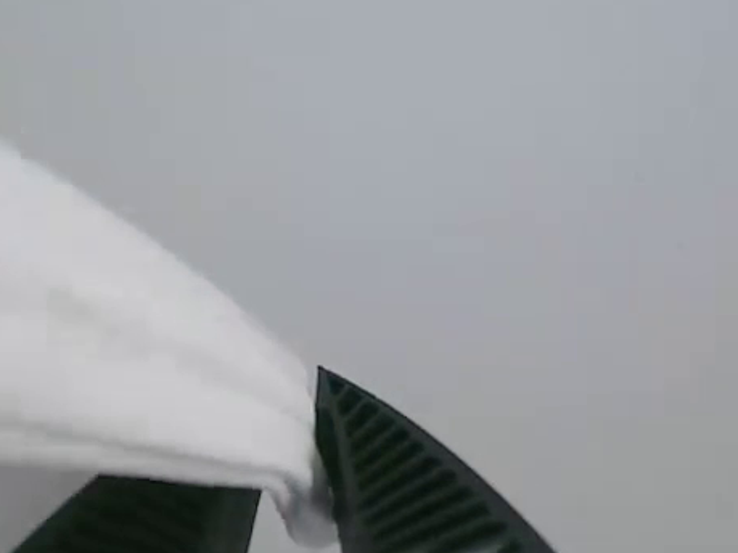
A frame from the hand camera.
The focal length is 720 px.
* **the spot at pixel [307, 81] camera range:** 0.224 meters
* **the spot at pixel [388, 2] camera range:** 0.217 meters
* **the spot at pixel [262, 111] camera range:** 0.226 meters
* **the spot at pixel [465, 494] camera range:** 0.095 meters
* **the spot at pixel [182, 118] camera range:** 0.226 meters
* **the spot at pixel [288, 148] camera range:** 0.230 meters
